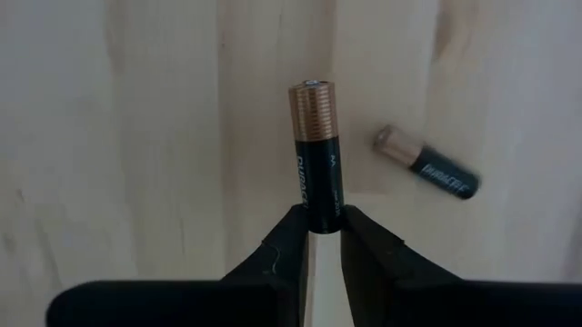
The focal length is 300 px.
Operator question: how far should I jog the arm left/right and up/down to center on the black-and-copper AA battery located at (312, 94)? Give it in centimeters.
Shift it 0.5 centimeters left and 4.5 centimeters up.
